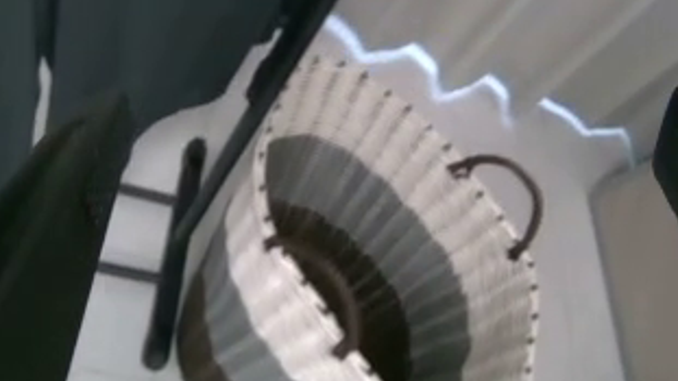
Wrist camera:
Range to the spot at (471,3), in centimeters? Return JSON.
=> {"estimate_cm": 140.5}
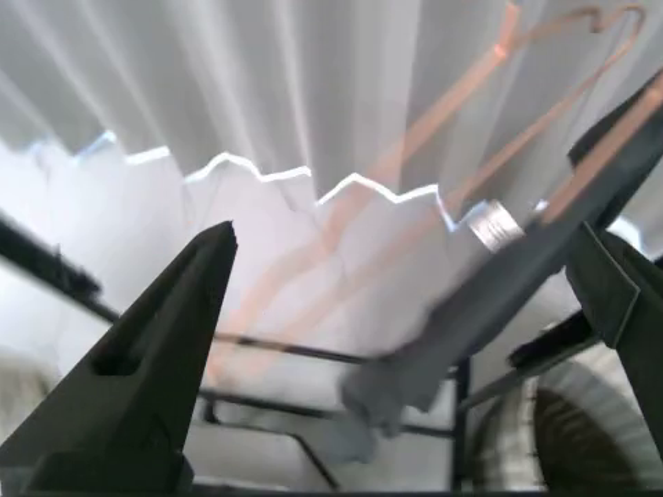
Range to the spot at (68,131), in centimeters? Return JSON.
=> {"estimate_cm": 136.4}
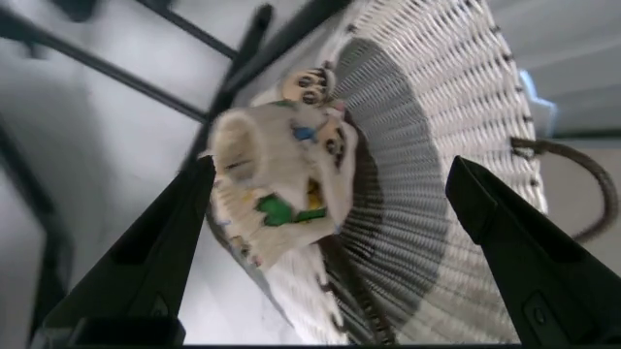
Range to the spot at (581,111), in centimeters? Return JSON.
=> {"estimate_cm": 104.7}
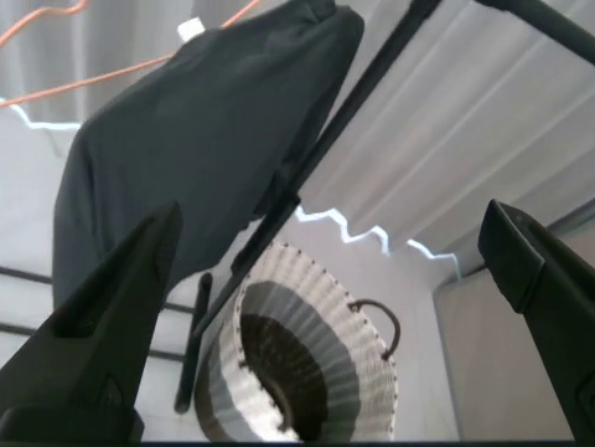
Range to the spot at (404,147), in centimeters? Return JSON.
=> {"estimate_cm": 123.6}
